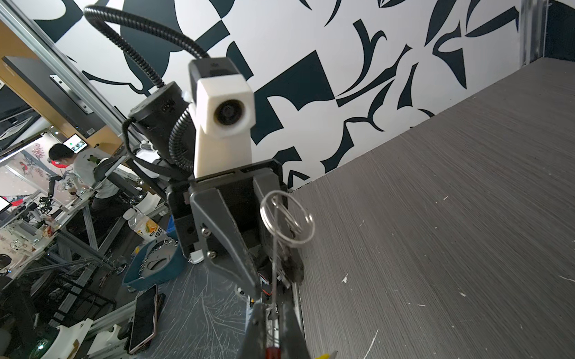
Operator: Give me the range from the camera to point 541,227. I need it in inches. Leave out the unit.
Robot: 14.6
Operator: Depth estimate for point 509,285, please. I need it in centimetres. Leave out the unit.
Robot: 34.1
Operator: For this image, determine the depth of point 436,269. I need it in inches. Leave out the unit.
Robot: 15.6
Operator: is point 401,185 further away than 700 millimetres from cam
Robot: nope
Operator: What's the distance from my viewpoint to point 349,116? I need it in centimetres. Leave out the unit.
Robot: 70.7
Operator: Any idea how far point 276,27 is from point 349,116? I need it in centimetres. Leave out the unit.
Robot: 30.4
